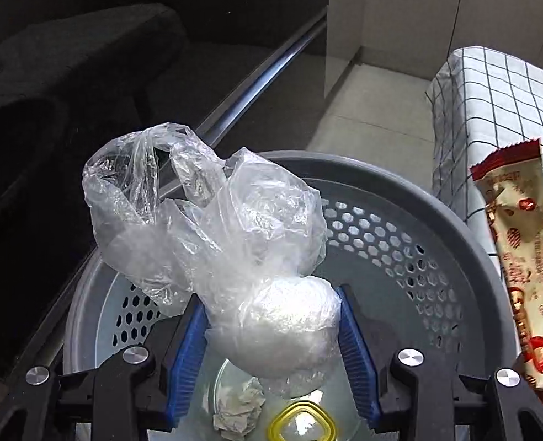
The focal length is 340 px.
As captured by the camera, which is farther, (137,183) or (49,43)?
(49,43)

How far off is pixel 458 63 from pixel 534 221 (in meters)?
0.430

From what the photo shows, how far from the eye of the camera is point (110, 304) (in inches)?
7.92

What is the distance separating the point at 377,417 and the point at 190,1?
369 mm

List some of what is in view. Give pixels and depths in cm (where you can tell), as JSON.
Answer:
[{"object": "crumpled paper ball", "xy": [240, 408], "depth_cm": 32.6}, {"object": "crumpled clear plastic bag", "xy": [218, 245]}, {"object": "grey perforated trash basket", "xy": [411, 234], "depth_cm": 23.6}, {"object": "yellow ring", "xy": [301, 433]}]

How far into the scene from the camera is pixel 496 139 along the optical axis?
0.958 feet

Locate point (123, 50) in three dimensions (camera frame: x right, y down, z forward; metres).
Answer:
(-0.128, -0.144, 0.244)

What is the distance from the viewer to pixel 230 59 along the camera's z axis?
407 millimetres

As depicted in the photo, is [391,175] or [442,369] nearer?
[442,369]

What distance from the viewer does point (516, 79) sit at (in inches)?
15.02

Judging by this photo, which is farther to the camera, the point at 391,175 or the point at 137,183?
the point at 391,175

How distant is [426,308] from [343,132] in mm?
812

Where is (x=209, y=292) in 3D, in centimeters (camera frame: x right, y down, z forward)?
(-2.0, 2.3, 10.5)

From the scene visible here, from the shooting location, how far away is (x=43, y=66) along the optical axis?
18.0 centimetres

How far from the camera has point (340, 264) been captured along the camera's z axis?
1.001ft

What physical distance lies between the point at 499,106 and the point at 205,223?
400mm

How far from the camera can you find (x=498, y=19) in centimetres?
83.7

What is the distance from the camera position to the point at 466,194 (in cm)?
27.2
